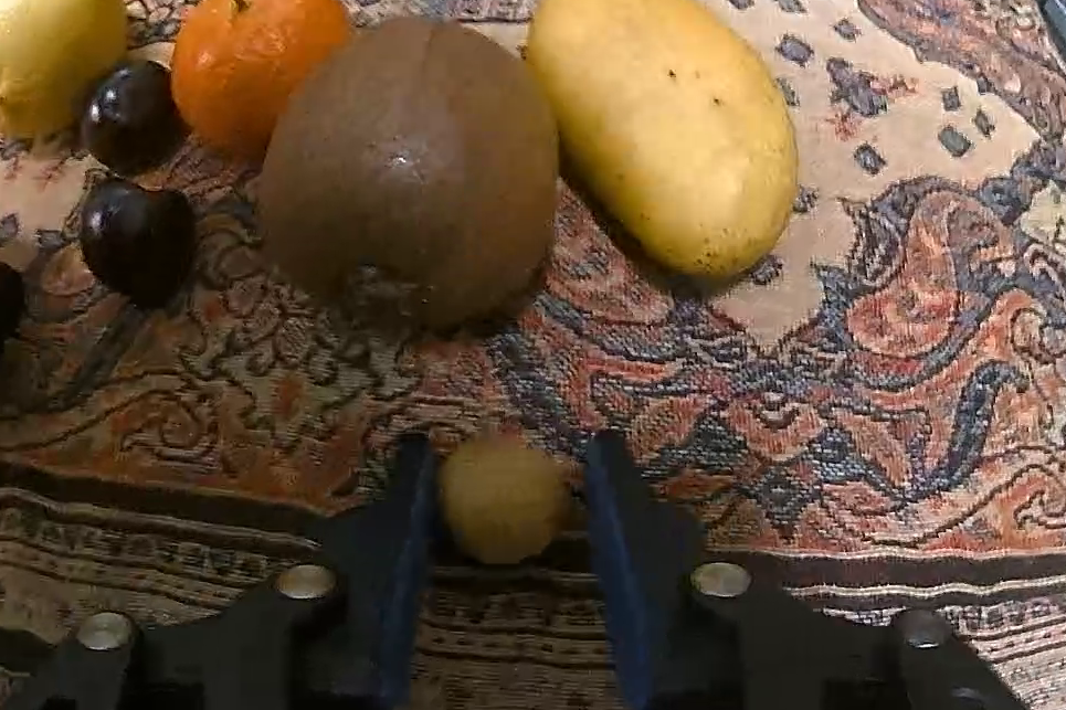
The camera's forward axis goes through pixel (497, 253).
**Question:** Along the camera axes (x forward, y right, z down), how far is the kiwi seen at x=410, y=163 from the camera in each direction? Give signed values in m.
**Answer:** 0.105, -0.015, -0.017

